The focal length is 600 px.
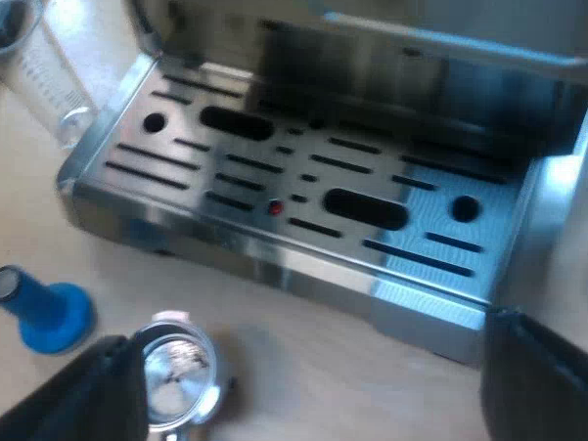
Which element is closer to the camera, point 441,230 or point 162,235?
point 441,230

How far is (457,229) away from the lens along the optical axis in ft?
1.137

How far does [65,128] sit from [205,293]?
0.603 feet

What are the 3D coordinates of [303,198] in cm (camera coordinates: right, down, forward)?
(0.6, -1.4, 37.5)

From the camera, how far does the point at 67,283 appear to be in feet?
1.396

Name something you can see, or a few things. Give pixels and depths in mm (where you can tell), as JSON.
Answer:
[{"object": "metal holder", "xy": [180, 371], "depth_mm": 346}, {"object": "blue tamper", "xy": [43, 312], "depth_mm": 389}, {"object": "measuring glass", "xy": [33, 67]}]

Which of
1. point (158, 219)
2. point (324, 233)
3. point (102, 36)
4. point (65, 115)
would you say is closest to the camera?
point (324, 233)

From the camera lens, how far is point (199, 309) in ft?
1.350

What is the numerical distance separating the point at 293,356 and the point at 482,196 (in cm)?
15.5

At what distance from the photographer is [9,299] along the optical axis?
36.0cm

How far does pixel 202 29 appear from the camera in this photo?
0.409m

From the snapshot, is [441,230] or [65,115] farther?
[65,115]

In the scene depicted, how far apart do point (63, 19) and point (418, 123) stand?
1.249 ft

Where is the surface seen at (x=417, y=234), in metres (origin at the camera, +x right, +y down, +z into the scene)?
(0.072, 0.008, 0.349)

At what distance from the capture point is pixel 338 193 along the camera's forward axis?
0.374 metres

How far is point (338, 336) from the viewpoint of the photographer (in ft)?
1.268

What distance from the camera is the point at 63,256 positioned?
1.478ft

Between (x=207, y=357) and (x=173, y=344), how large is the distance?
0.033m
